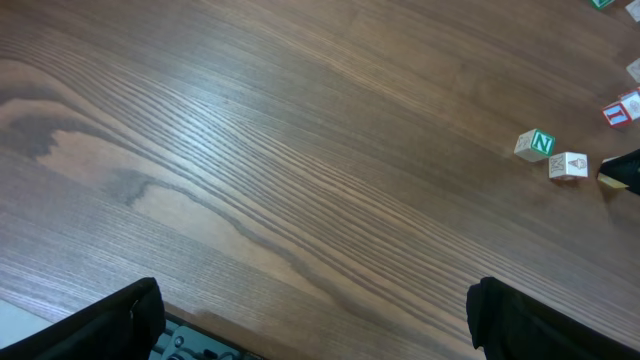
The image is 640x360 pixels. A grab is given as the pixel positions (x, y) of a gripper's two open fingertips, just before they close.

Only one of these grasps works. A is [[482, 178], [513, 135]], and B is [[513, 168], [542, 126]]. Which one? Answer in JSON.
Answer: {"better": "B", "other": "finger_hits_object"}

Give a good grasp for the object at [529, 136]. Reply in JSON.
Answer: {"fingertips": [[517, 129], [541, 166]]}

